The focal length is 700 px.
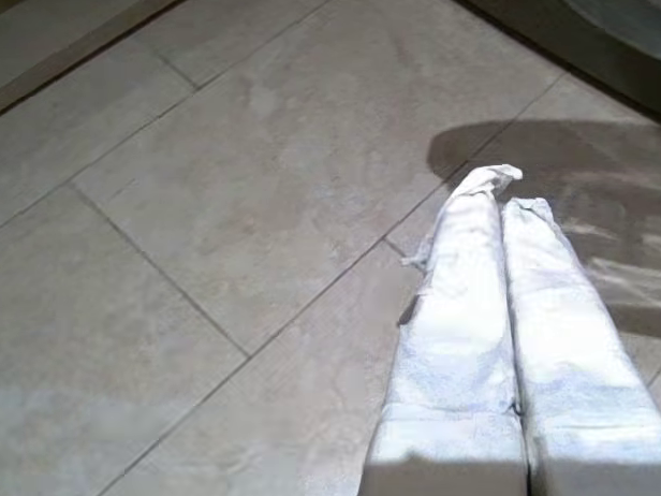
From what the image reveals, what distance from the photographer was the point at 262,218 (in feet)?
2.750

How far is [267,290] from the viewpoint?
2.602 feet

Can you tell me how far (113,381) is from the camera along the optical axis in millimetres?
761

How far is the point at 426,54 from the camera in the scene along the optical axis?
94.1 centimetres

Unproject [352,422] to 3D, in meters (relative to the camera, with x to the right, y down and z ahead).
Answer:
(0.024, 0.175, 0.711)

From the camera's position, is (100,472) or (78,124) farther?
(78,124)

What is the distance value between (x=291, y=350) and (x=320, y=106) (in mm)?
329

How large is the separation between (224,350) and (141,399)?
0.095m

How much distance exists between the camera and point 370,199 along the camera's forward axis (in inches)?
32.95

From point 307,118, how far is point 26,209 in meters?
0.346

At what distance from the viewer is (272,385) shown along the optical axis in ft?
2.426

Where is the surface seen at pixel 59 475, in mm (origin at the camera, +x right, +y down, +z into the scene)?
(-258, 219, 719)

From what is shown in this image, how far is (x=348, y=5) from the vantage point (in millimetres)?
995

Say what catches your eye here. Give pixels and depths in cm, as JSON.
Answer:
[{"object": "floor", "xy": [70, 372], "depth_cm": 77.2}]

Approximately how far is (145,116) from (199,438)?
0.422 meters

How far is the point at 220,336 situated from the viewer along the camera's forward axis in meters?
0.773

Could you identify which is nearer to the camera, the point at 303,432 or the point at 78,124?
the point at 303,432
